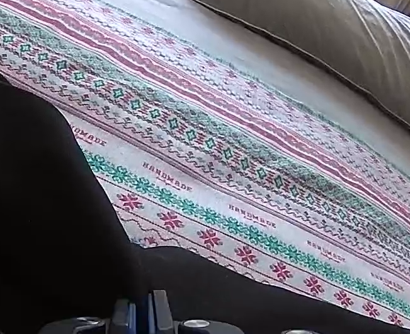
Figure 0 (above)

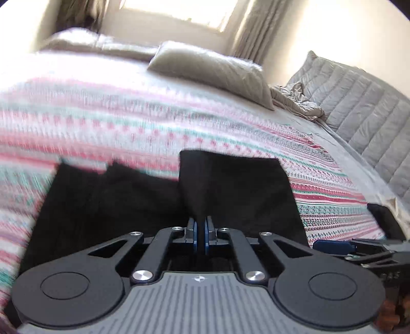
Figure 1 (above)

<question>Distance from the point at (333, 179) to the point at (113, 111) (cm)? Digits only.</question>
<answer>57.6</answer>
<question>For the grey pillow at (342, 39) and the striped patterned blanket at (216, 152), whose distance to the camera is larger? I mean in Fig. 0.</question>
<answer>grey pillow</answer>
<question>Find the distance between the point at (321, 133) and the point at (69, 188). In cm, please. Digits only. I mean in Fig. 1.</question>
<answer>117.5</answer>
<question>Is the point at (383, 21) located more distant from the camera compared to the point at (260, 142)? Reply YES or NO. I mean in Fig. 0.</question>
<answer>YES</answer>
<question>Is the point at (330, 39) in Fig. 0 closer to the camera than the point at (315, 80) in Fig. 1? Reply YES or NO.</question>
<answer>YES</answer>
